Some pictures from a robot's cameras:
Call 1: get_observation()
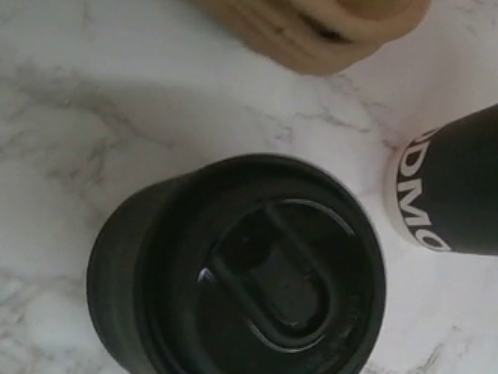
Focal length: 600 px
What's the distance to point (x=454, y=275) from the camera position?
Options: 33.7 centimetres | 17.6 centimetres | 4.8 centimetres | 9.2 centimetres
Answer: 33.7 centimetres
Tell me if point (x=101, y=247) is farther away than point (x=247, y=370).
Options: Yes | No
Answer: Yes
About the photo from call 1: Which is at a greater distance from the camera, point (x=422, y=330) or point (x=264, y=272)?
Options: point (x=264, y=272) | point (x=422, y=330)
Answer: point (x=422, y=330)
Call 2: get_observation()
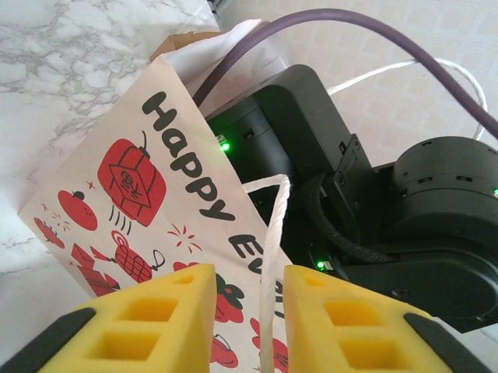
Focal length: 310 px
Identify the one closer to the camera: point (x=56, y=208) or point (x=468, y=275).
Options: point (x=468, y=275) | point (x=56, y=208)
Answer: point (x=468, y=275)
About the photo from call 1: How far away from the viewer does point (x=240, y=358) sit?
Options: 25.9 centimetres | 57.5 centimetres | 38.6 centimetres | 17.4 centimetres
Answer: 17.4 centimetres
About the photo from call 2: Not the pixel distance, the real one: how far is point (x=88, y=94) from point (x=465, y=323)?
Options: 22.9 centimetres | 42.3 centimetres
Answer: 42.3 centimetres
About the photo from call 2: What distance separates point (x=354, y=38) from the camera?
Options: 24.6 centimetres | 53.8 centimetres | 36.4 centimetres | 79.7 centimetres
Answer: 53.8 centimetres
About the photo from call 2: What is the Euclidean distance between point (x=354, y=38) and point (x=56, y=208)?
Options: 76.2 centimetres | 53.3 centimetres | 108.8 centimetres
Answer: 53.3 centimetres
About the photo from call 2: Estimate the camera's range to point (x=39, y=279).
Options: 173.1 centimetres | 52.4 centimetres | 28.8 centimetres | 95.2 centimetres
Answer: 28.8 centimetres
